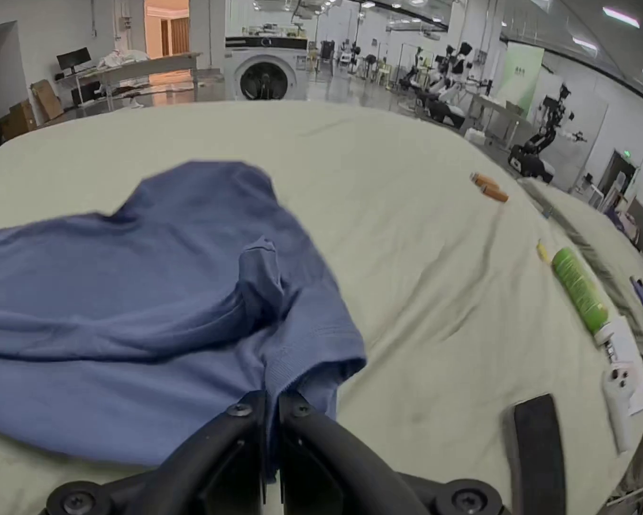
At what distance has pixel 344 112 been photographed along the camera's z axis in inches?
31.22

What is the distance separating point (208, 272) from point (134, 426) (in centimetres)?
15.9

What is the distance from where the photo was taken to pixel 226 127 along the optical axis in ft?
1.85

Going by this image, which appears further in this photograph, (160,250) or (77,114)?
(77,114)

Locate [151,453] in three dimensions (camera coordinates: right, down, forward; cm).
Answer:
(-7.4, 8.9, 8.3)

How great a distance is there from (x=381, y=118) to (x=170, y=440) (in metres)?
0.95

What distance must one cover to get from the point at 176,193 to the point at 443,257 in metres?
0.34

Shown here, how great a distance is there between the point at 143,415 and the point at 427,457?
0.20 meters

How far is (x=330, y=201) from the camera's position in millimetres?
372

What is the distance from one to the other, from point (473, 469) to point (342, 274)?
0.723 ft

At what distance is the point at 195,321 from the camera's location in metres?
0.14

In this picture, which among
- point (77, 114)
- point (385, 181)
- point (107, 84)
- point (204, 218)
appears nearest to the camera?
point (204, 218)

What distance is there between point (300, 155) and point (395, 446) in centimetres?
45.8

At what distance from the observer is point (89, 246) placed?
231 millimetres

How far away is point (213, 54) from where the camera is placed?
477.3 cm

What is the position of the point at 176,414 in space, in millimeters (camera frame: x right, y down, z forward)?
(-68, 76, 102)

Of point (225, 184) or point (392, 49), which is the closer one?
point (225, 184)

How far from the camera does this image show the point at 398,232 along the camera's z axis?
34.4 cm

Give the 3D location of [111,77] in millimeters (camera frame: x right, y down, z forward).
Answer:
(-1501, -1428, 1314)

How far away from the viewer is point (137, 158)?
0.41m

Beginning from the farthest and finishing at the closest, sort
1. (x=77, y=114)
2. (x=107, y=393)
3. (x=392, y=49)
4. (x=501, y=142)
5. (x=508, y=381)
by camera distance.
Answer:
(x=392, y=49) > (x=501, y=142) > (x=77, y=114) > (x=508, y=381) > (x=107, y=393)

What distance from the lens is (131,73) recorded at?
52.67 inches
